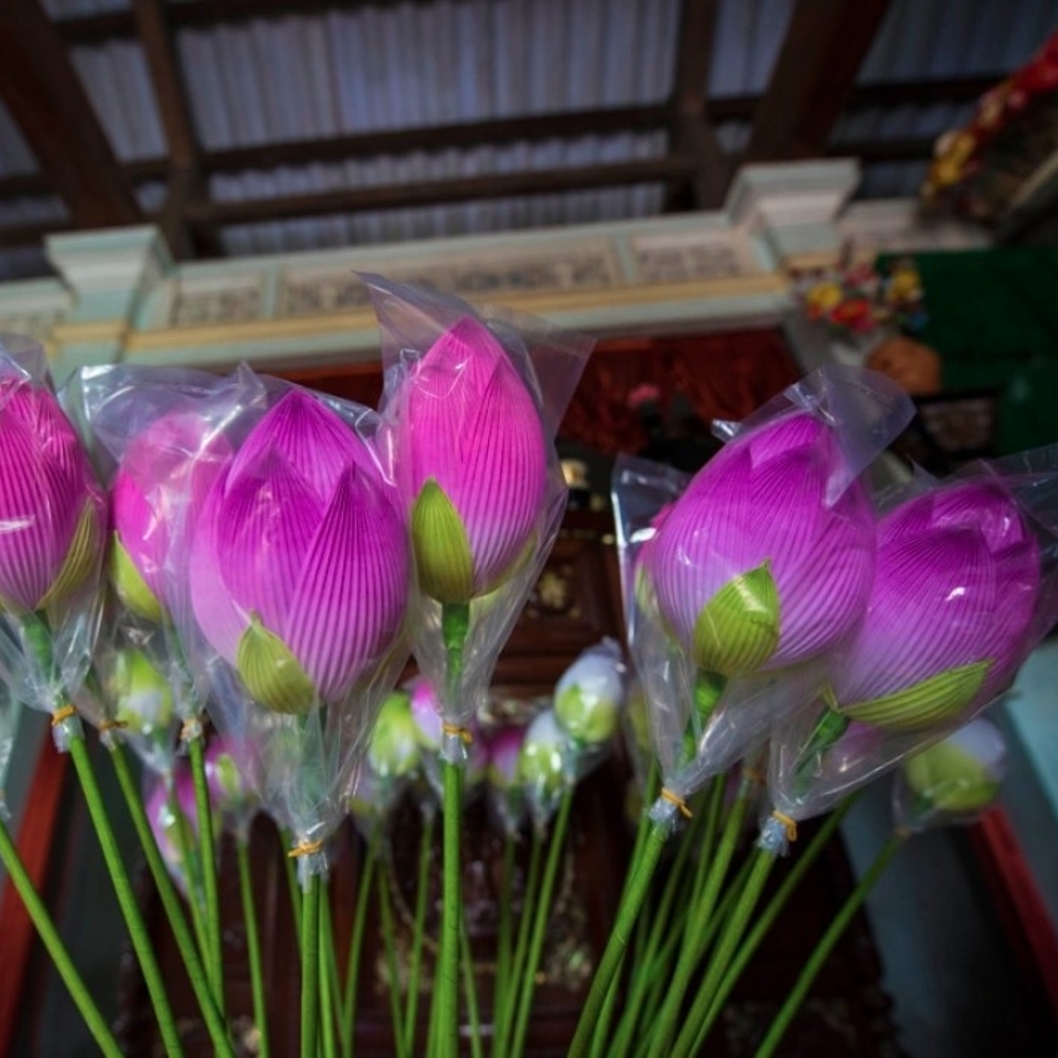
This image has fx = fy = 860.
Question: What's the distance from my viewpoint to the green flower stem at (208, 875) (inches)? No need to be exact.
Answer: 14 in

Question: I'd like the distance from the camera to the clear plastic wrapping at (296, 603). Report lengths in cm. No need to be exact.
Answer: 30 cm

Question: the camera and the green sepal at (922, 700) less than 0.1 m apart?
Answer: no

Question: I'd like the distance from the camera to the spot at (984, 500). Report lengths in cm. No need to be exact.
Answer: 33 cm

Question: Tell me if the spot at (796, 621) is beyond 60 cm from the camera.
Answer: no

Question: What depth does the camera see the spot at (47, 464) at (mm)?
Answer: 338 mm

